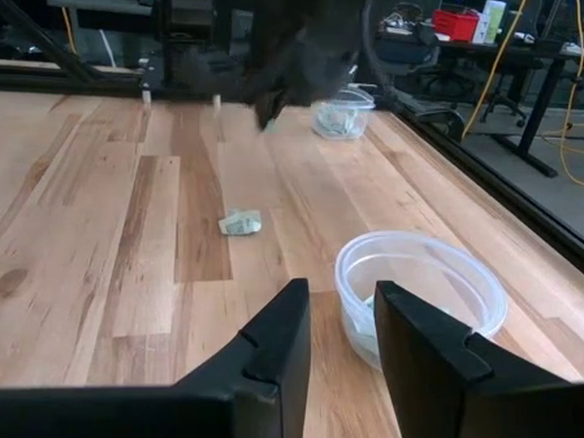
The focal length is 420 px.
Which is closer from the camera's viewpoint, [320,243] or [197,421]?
[197,421]

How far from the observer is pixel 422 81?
3.512 meters

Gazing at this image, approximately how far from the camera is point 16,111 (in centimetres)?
59.6

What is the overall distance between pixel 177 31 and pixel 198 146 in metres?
0.190

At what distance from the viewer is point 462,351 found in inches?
2.59

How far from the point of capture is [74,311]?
0.972ft

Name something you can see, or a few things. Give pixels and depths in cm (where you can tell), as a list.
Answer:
- filled cup (420, 289)
- packet (238, 224): 40.4 cm

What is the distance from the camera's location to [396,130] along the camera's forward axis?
705mm

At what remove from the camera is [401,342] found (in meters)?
0.082

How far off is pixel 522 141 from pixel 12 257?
3.609 meters

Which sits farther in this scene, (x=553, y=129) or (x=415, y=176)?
(x=553, y=129)

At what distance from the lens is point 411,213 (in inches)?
18.31

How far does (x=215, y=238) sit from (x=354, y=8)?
0.735ft

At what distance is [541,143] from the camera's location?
3.474m

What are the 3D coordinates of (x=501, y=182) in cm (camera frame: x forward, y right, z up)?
(52.3, 26.8, 4.6)

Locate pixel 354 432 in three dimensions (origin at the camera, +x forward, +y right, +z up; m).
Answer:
(0.240, 0.037, -0.124)

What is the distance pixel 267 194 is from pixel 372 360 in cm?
24.3

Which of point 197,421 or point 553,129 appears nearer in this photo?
point 197,421
